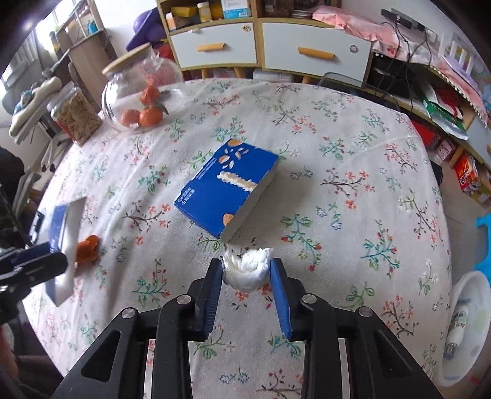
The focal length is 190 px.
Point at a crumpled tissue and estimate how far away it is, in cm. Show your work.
Location: (247, 268)
Edge pixels: (247, 250), (249, 292)
Apparent size = sqrt((249 - 247)**2 + (292 - 250)**2) = 42 px
True size ~ 3.0 cm
Distance from the camera = focal length * true size / apparent size = 190 * 3.0 / 42 = 13.6 cm
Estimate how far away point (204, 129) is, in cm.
22.9
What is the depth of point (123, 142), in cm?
24.4
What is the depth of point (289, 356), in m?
0.117
